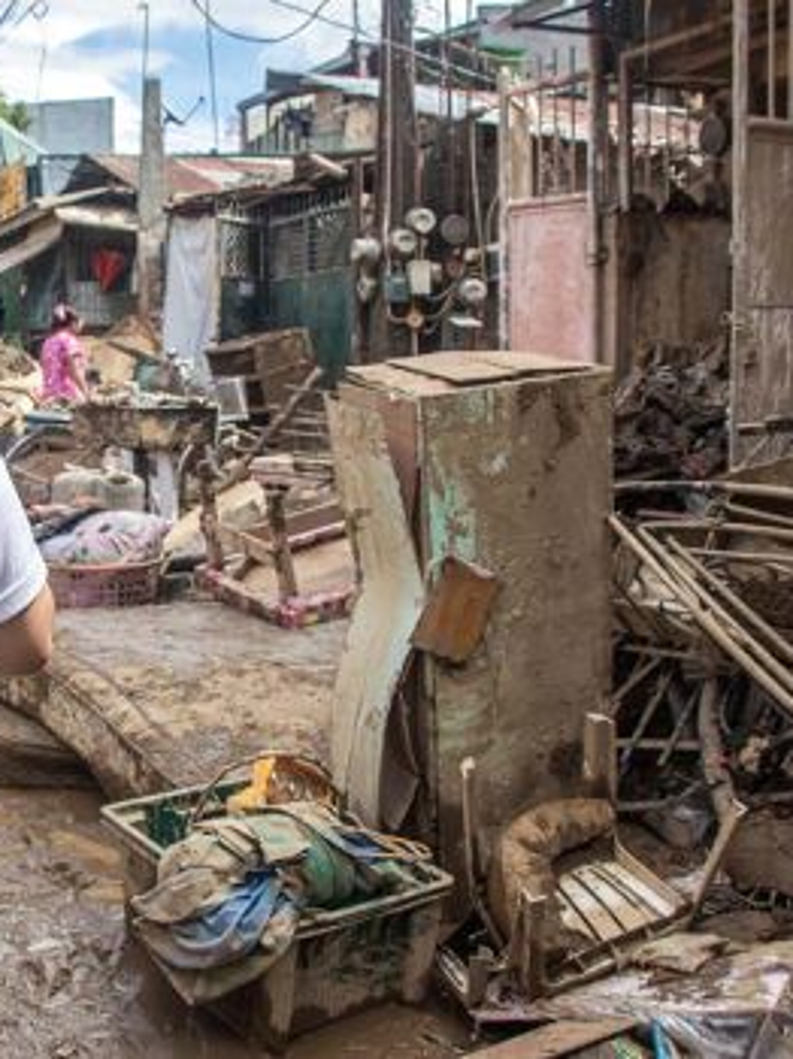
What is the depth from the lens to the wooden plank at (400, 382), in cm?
368.2
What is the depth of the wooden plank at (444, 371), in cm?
371.7
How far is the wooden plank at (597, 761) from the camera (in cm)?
373.8
